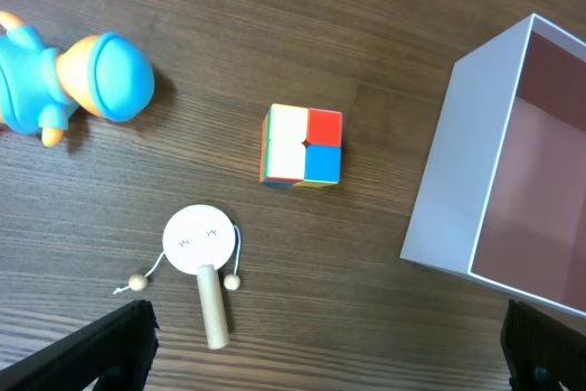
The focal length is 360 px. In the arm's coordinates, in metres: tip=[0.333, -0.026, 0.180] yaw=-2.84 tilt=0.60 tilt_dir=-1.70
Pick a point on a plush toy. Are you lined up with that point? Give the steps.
Plush toy: at (35, 82)
Going straight down, the gripper lands at: (259, 251)
Error right in the picture ≈ -0.140 m
Error up in the picture ≈ 0.105 m
Picture right, in the arm's axes = (cos(yaw), sin(yaw)) = (cos(-2.84), sin(-2.84)) = (-0.955, -0.297)
Picture up, in the arm's axes = (-sin(yaw), cos(yaw)) = (0.297, -0.955)
Move = error right × picture right + error up × picture up = -0.140 × (-0.955, -0.297) + 0.105 × (0.297, -0.955) = (0.165, -0.059) m
New position = tip + move = (0.333, -0.026) + (0.165, -0.059) = (0.498, -0.085) m
Distance to move = √(0.165² + (-0.059)²) = 0.175 m
Lined up (within 0.02 m)? 0.175 ≥ 0.02, so no
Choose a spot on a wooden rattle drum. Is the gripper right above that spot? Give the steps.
Wooden rattle drum: at (199, 232)
Going straight down, the gripper lands at: (259, 251)
Error right in the picture ≈ -0.045 m
Error up in the picture ≈ 0.015 m
Picture right, in the arm's axes = (cos(yaw), sin(yaw)) = (cos(-2.84), sin(-2.84)) = (-0.955, -0.297)
Picture up, in the arm's axes = (-sin(yaw), cos(yaw)) = (0.297, -0.955)
Move = error right × picture right + error up × picture up = -0.045 × (-0.955, -0.297) + 0.015 × (0.297, -0.955) = (0.047, -0.001) m
New position = tip + move = (0.333, -0.026) + (0.047, -0.001) = (0.380, -0.027) m
Distance to move = √(0.047² + (-0.001)²) = 0.047 m
Lined up (within 0.02 m)? 0.047 ≥ 0.02, so no
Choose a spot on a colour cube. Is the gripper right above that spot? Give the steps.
Colour cube: at (301, 129)
Going straight down, the gripper lands at: (259, 251)
Error right in the picture ≈ 0.021 m
Error up in the picture ≈ 0.087 m
Picture right, in the arm's axes = (cos(yaw), sin(yaw)) = (cos(-2.84), sin(-2.84)) = (-0.955, -0.297)
Picture up, in the arm's axes = (-sin(yaw), cos(yaw)) = (0.297, -0.955)
Move = error right × picture right + error up × picture up = 0.021 × (-0.955, -0.297) + 0.087 × (0.297, -0.955) = (0.006, -0.089) m
New position = tip + move = (0.333, -0.026) + (0.006, -0.089) = (0.339, -0.115) m
Distance to move = √(0.006² + (-0.089)²) = 0.089 m
Lined up (within 0.02 m)? 0.089 ≥ 0.02, so no
